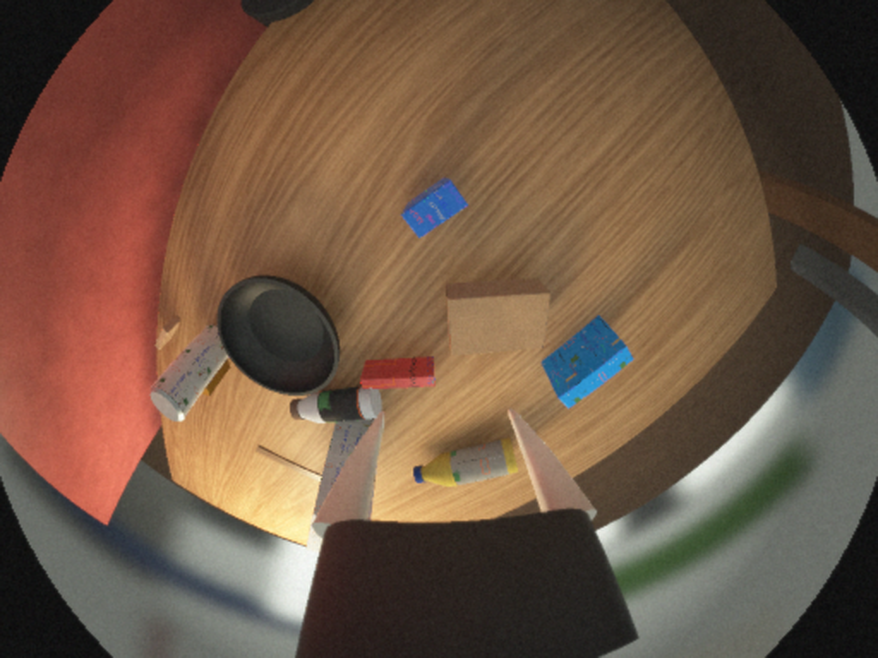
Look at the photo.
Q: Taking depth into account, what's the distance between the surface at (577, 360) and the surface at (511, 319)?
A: 10.4 centimetres
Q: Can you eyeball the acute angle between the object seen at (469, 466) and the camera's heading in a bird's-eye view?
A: 76 degrees
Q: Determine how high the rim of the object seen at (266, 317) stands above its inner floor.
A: 3.4 centimetres
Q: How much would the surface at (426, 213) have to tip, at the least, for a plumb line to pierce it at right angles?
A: 1 degree
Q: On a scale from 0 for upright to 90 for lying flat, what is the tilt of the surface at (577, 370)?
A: 1 degree
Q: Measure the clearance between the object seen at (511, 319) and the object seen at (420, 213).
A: 6.9 centimetres
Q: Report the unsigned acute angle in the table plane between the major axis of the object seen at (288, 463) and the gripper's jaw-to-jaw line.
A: 38 degrees
